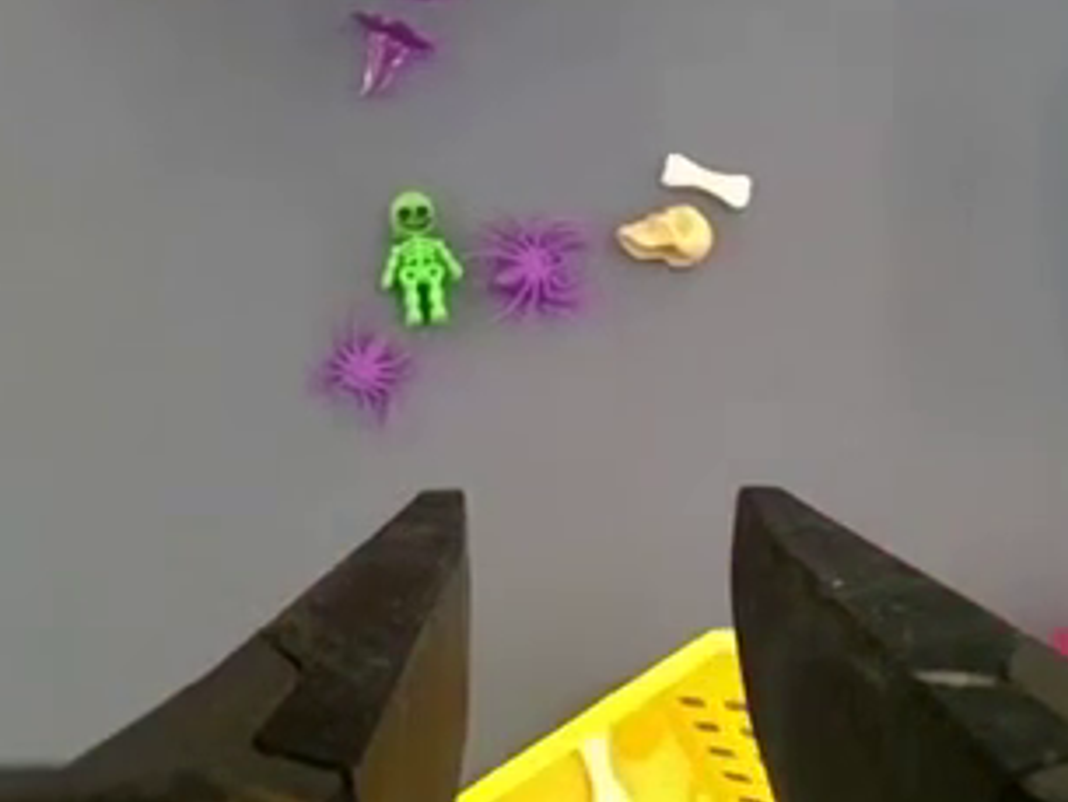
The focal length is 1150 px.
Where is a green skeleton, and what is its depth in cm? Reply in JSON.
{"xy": [414, 257], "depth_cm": 29.6}
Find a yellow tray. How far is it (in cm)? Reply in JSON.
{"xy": [604, 779], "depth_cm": 28.9}
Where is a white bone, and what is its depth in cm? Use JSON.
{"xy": [705, 176], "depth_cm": 31.6}
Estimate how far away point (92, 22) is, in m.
0.31
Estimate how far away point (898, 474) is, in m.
0.31
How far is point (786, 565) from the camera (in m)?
0.09
